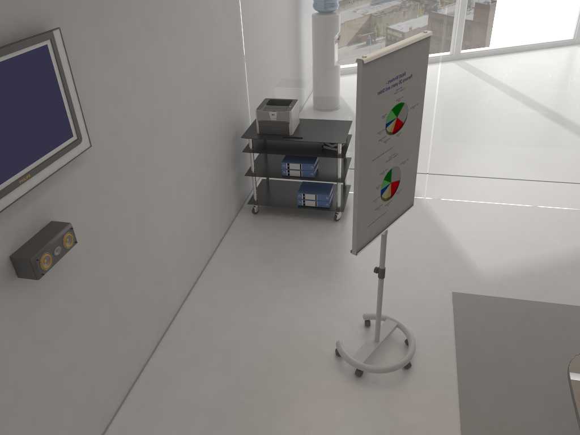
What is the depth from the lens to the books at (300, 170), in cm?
494.7
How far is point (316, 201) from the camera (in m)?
5.032
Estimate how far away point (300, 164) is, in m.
4.872
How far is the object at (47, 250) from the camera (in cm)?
233.1
